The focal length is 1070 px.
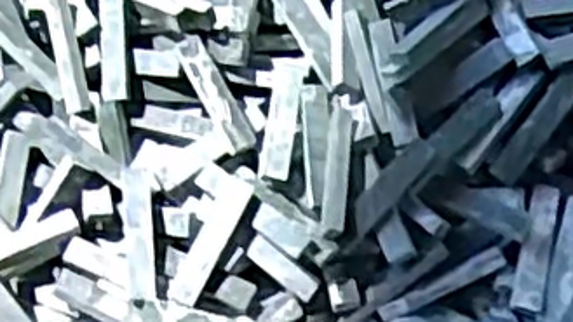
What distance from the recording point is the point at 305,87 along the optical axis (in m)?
0.518

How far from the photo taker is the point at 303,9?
530 mm

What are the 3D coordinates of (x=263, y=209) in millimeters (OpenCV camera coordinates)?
(-11, 22, 492)

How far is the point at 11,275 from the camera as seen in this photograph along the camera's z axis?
483 millimetres

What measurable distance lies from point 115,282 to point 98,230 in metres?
0.029

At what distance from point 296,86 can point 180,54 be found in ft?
0.191

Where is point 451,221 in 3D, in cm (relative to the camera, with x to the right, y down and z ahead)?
(7.6, 2.8, 50.7)

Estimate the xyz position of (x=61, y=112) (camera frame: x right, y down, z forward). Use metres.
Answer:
(-0.111, -0.024, 0.519)

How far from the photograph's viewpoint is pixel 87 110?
517mm

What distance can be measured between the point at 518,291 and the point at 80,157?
0.682 ft

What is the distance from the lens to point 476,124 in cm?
50.9

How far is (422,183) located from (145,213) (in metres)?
0.129

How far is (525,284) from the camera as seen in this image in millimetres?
497

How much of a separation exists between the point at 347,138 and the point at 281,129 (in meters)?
0.032

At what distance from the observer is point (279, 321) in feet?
1.606

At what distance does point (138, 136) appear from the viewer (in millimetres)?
521

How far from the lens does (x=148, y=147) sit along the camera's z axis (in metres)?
0.514
